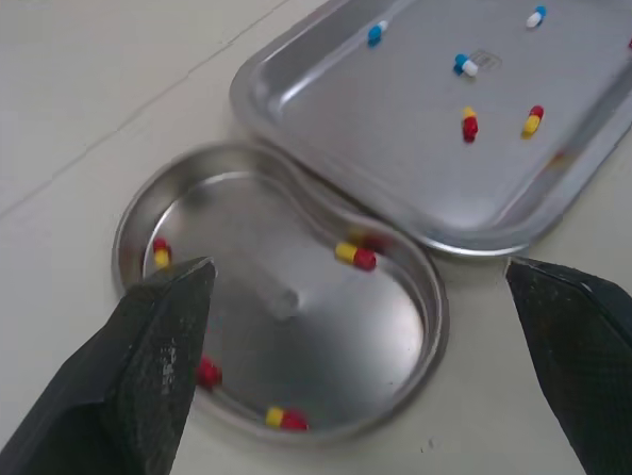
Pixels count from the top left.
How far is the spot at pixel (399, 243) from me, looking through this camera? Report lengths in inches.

7.7 in

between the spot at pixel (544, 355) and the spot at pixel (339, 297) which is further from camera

The spot at pixel (339, 297)

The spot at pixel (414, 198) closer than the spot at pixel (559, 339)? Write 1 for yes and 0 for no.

0

